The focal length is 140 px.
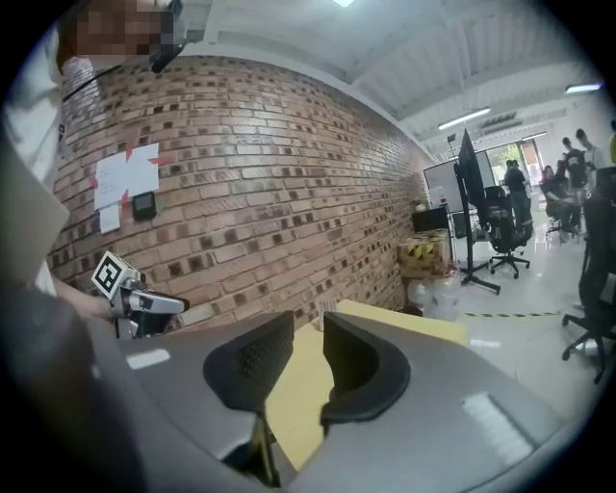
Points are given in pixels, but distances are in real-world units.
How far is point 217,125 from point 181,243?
0.540 metres

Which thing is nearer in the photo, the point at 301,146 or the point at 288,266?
the point at 288,266

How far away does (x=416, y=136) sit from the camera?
8.852 ft

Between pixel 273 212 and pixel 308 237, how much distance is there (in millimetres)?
208

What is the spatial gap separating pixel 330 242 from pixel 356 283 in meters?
0.339

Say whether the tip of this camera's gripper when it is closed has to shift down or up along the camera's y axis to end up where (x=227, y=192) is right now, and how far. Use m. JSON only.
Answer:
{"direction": "up", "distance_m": 0.251}

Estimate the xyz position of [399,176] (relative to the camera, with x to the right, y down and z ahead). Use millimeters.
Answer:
(1092, -777, 1490)

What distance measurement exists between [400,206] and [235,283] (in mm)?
1633

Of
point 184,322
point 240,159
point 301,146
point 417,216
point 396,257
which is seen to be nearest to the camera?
point 184,322

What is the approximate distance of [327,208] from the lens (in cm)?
80.0

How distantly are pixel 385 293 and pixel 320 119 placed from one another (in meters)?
1.414

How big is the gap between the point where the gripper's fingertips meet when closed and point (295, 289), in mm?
578

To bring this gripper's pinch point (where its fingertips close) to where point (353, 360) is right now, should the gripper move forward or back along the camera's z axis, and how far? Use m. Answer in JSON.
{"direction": "back", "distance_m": 0.037}

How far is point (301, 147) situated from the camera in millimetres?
736

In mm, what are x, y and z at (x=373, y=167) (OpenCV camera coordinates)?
(580, -662, 1147)

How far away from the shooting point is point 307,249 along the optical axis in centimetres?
70.8

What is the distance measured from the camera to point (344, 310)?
701mm

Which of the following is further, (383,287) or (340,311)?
(383,287)

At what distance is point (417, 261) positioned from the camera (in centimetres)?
109.3

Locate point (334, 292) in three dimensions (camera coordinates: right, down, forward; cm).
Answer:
(14.5, 28.3, 78.2)

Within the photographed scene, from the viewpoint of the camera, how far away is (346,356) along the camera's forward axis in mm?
76

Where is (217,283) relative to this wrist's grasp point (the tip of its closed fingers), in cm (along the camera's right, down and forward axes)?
(-33.4, 10.3, 37.3)

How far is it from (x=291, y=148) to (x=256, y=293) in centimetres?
73.0

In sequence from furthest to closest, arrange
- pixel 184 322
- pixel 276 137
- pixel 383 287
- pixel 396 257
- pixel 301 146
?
pixel 396 257 → pixel 383 287 → pixel 301 146 → pixel 276 137 → pixel 184 322

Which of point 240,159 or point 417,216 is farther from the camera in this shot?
point 417,216

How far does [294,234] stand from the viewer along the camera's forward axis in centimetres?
67.3

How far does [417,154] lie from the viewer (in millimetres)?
2296
